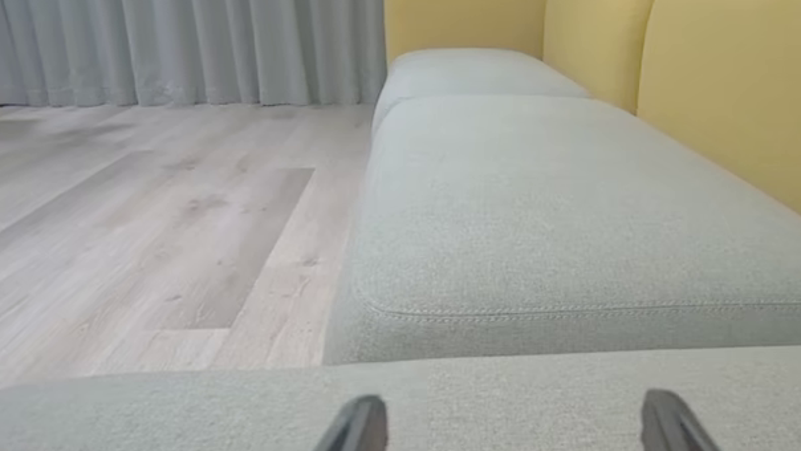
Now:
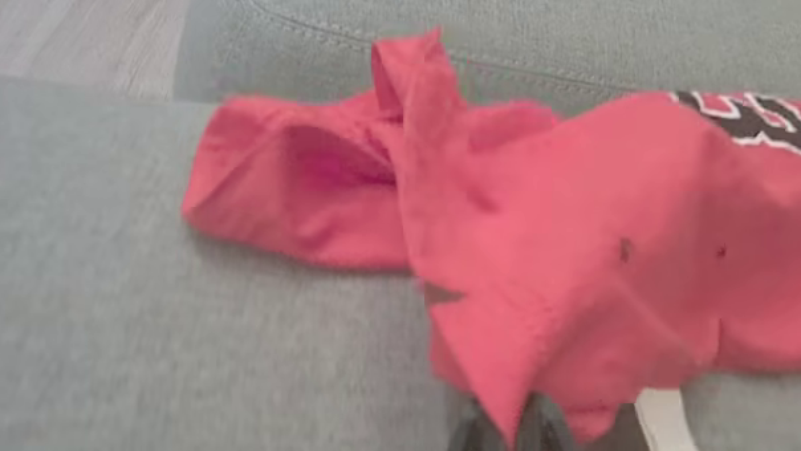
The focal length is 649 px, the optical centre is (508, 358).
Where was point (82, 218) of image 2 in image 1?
[324, 416]
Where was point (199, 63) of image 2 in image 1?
[342, 349]
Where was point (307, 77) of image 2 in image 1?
[411, 343]
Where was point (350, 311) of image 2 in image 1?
[459, 435]
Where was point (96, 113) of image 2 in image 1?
[315, 373]
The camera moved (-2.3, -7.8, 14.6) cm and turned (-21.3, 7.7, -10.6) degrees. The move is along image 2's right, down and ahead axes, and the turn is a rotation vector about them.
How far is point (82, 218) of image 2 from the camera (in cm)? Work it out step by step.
Same point in image 1: (324, 416)
Lens distortion: small
With the camera's turn undone = (324, 416) rotated by (21.3, -7.7, 10.6) degrees = (229, 119)
Shift in x = 229 − 82 = 147 px
Pixels from centre = 229 − 508 = -279 px
Depth = (focal length × move right − pixels from centre × move ahead) ÷ shift = (649 × (-2.3) − (-279) × 14.6) ÷ 147 = (-1492.7 − (-4073.4)) ÷ 147 = 2580.7 ÷ 147 = 17.6 cm
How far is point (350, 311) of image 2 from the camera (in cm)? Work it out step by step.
Same point in image 1: (459, 435)
Lens distortion: small
With the camera's turn undone = (459, 435) rotated by (21.3, -7.7, 10.6) degrees = (376, 170)
Shift in y = 170 − 311 = -141 px
Pixels from centre = 170 − 358 = -188 px
Depth = (focal length × move down − pixels from centre × move ahead) ÷ shift = (649 × (-7.8) − (-188) × 14.6) ÷ (-141) = (-5062.2 − (-2744.8)) ÷ (-141) = -2317.4 ÷ (-141) = 16.4 cm
